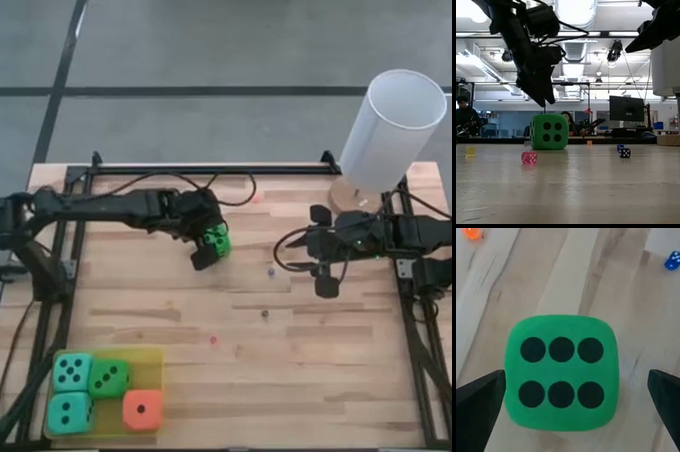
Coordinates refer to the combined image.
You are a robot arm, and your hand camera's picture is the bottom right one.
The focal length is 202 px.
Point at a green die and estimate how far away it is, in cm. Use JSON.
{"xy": [561, 372], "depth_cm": 13.1}
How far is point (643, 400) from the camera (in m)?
0.203
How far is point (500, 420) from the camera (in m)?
0.205
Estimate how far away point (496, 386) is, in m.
0.093
